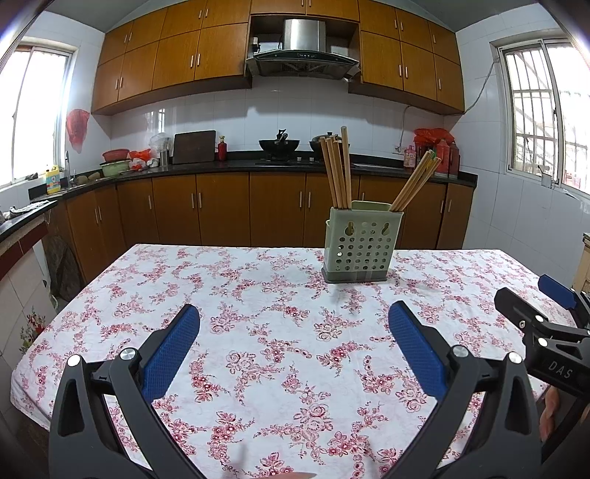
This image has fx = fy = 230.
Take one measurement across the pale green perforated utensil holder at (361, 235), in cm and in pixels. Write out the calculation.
Actual size: about 15.5 cm
Edge pixels: (358, 281), (366, 201)
Apparent size = sqrt((366 - 358)^2 + (281 - 201)^2) = 80 px
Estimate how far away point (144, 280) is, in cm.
37.1
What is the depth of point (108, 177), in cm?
153.3
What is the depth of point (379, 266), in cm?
41.4
